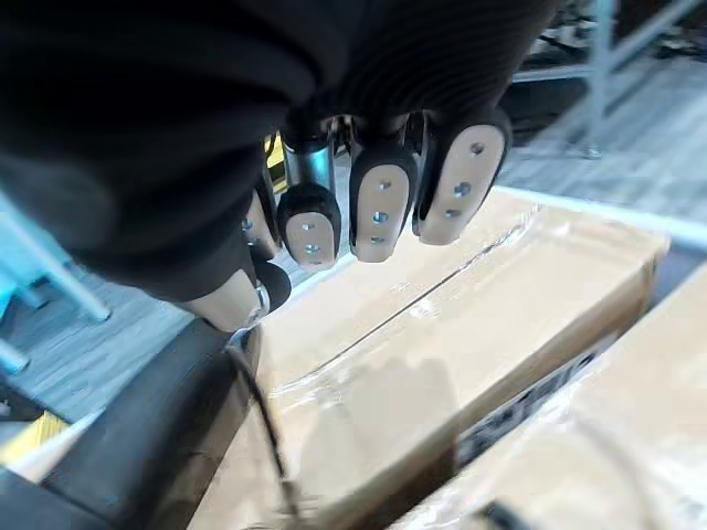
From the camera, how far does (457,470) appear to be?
158mm

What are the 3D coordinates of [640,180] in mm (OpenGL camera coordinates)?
(997, 334, -1126)

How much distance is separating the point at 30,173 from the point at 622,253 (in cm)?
25.6

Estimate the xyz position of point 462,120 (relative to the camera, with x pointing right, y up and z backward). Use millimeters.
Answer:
(26, 35, -75)

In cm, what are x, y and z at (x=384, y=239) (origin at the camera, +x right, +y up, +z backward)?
(1.2, 1.2, -10.2)

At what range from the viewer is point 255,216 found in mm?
96

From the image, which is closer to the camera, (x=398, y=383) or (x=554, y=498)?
(x=554, y=498)

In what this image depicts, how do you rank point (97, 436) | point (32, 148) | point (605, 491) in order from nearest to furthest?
point (32, 148) → point (605, 491) → point (97, 436)

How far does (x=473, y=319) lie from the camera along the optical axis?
0.192m

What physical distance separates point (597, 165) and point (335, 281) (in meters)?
1.475

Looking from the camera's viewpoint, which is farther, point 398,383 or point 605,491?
point 398,383

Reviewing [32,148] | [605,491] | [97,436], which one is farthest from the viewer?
[97,436]

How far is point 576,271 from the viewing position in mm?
196

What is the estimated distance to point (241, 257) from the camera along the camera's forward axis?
0.280 ft

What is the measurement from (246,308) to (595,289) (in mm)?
184

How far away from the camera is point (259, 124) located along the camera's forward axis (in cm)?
6.0

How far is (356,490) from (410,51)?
0.493ft

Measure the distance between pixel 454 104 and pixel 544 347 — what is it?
138 mm

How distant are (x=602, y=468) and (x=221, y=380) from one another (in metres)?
0.184

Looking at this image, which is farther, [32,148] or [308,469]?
[308,469]

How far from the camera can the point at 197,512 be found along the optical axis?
15.7 centimetres

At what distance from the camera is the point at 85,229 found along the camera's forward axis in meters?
0.059

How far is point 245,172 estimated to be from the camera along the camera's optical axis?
6.6 cm
